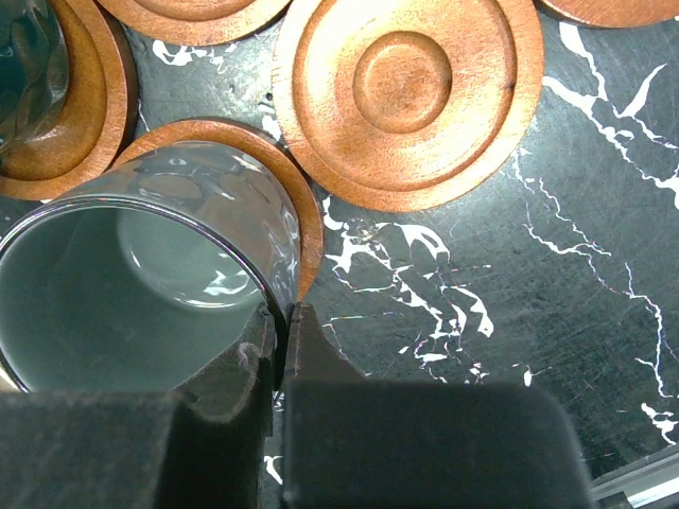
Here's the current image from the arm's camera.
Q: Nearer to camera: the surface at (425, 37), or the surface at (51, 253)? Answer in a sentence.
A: Of the two, the surface at (425, 37) and the surface at (51, 253), the one nearest the camera is the surface at (51, 253).
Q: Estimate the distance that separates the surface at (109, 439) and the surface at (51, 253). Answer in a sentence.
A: As the crow flies, the surface at (109, 439) to the surface at (51, 253) is 13.3 cm.
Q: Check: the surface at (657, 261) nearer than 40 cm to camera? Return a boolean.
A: true
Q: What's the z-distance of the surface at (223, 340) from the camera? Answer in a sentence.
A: The distance from the camera to the surface at (223, 340) is 17.9 cm.
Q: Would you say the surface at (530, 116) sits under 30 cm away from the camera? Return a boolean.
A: true
